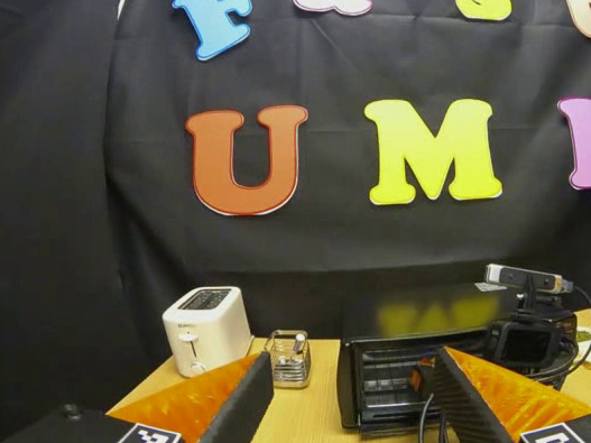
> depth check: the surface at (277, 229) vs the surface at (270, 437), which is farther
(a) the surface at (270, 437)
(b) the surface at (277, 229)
(b)
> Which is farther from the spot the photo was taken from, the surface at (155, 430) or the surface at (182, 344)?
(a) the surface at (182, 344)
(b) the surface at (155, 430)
(a)
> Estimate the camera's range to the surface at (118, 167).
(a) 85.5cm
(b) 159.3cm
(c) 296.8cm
(a)
